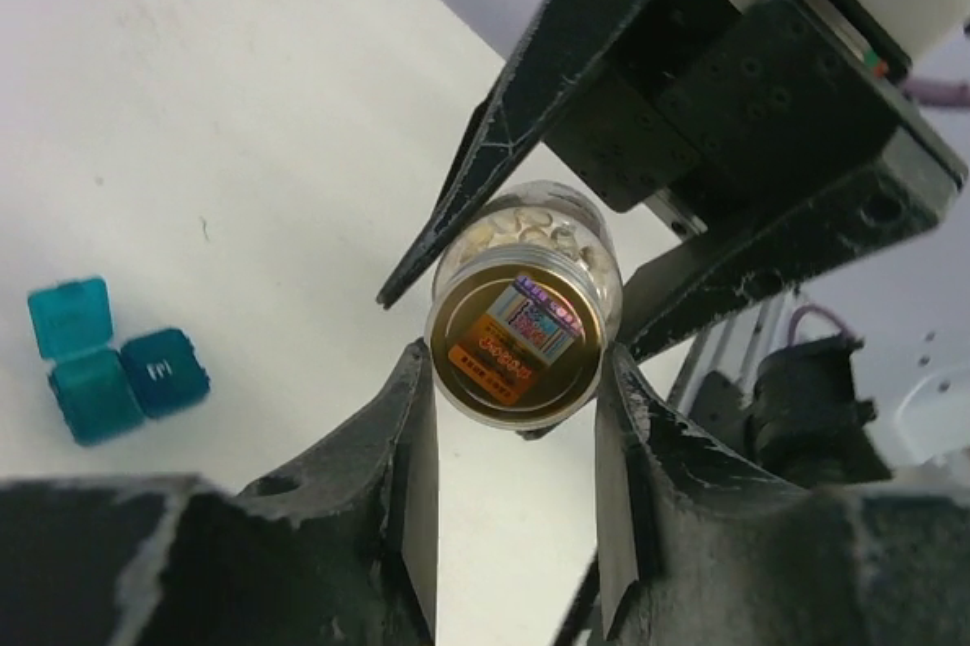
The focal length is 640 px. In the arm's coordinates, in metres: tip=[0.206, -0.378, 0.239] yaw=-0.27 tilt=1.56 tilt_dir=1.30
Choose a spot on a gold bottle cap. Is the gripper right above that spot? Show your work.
Gold bottle cap: pixel (515, 336)
Where the gripper would land: (521, 356)
Error right in the image ≈ -0.009 m
Error up in the image ≈ -0.005 m (measured in the arm's xy plane; from this camera angle, the point appears above the landing spot)
Image right, in the arm's axes = (cos(yaw), sin(yaw)) = (cos(-0.27), sin(-0.27)) = (0.964, -0.267)
Image up, in the arm's axes = (-sin(yaw), cos(yaw)) = (0.267, 0.964)
Move = error right * image right + error up * image up = -0.009 * (0.964, -0.267) + (-0.005) * (0.267, 0.964) = (-0.010, -0.002) m
New position = tip + move = (0.206, -0.378) + (-0.010, -0.002) = (0.196, -0.380) m
Distance to move = sqrt((-0.010)^2 + (-0.002)^2) = 0.010 m
Lined up (within 0.02 m)? 0.010 < 0.02, so yes
